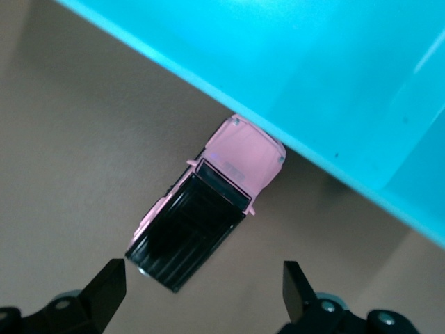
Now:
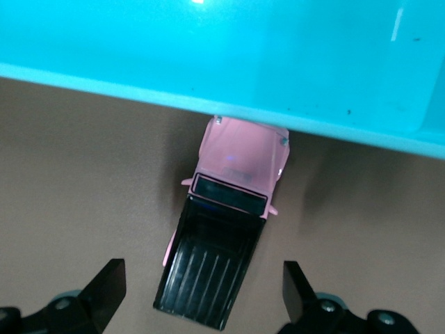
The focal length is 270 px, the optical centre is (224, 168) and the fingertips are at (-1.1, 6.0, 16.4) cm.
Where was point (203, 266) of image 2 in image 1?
[179, 235]
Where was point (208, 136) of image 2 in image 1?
[222, 131]
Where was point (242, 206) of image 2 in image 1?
[229, 198]
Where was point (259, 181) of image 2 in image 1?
[249, 184]
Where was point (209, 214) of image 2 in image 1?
[203, 195]
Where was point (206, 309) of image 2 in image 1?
[170, 271]
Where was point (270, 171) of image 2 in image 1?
[260, 178]
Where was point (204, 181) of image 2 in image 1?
[206, 167]
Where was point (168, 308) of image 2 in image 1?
[137, 261]
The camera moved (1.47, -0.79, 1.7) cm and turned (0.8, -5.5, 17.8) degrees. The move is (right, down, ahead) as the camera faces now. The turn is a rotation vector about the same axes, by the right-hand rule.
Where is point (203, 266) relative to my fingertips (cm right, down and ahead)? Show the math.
Match in image 1: (179, 235)
Lens distortion: small
Without the rotation = (179, 235) rotated by (-0.8, 5.5, -17.8) degrees = (228, 245)
Parallax in x = 228 − 203 = 25 px
Pixels from centre = 228 − 224 = 4 px
Depth = (focal length × move right − pixels from centre × move ahead) / parallax = (270 × 1.47 − 4 × 1.7) / 25 = (396.9 − 6.8) / 25 = 390.1 / 25 = 15.6 cm
Right of the camera = (x − centre x) × depth / focal length = (203 − 224) × 15.6 / 270 = -1.2 cm
Down from the camera = (y − centre y) × depth / focal length = (266 − 168) × 15.6 / 270 = 5.7 cm
Offset = (right, down, depth) − fingertips = (-1.2, 5.7, 15.6) − (-1.1, 6.0, 16.4) = (-0.1, -0.3, -0.8) cm
Between the fingers? yes
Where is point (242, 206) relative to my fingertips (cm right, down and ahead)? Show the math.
Match in image 1: (229, 198)
Lens distortion: small
Without the rotation = (229, 198) rotated by (-0.8, 5.5, -17.8) degrees = (264, 195)
Parallax in x = 264 − 242 = 22 px
Pixels from centre = 264 − 224 = 40 px
Depth = (focal length × move right − pixels from centre × move ahead) / parallax = (270 × 1.47 − 40 × 1.7) / 22 = (396.9 − 68) / 22 = 328.9 / 22 = 14.9 cm
Right of the camera = (x − centre x) × depth / focal length = (242 − 224) × 14.9 / 270 = 1.0 cm
Down from the camera = (y − centre y) × depth / focal length = (206 − 168) × 14.9 / 270 = 2.1 cm
Offset = (right, down, depth) − fingertips = (1.0, 2.1, 14.9) − (-1.1, 6.0, 16.4) = (2.1, -3.9, -1.5) cm
Between the fingers? no
